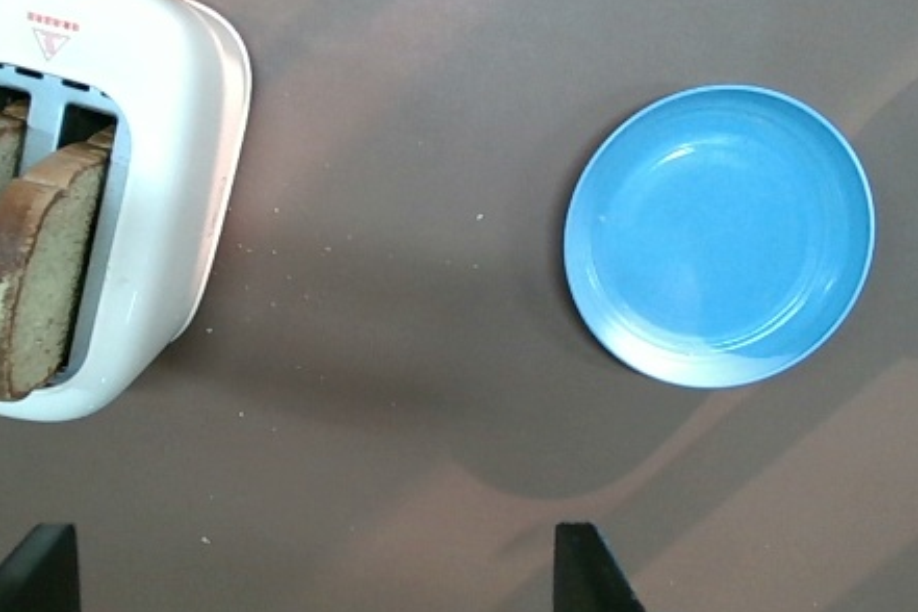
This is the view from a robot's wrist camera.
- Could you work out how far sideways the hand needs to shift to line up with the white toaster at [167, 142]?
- That's 0.085 metres to the left.
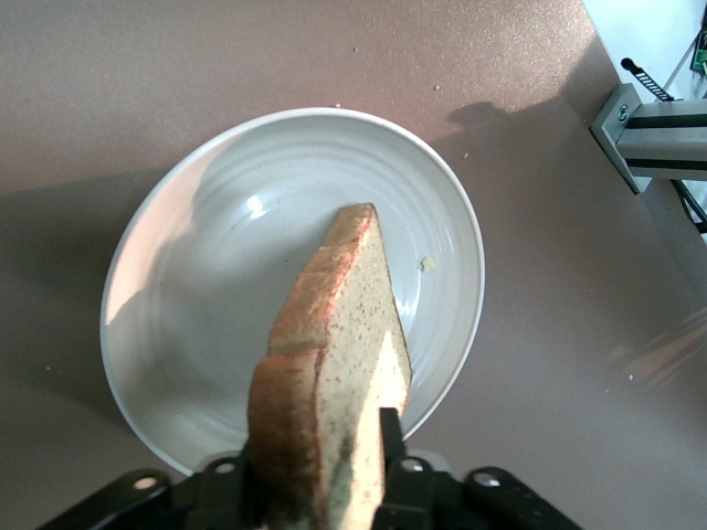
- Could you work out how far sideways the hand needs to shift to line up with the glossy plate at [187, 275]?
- That's 0.067 metres to the left.
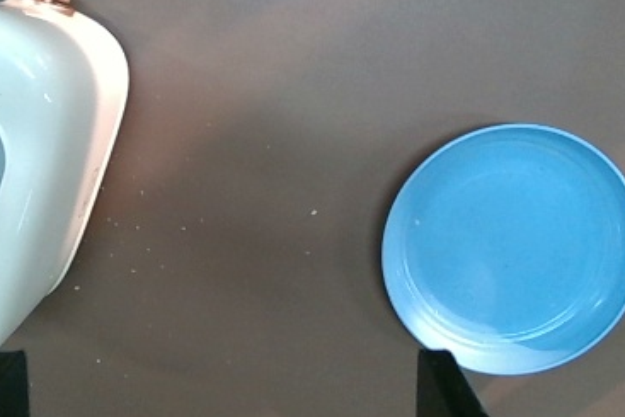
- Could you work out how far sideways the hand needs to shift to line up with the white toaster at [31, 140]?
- That's 0.114 metres to the left.
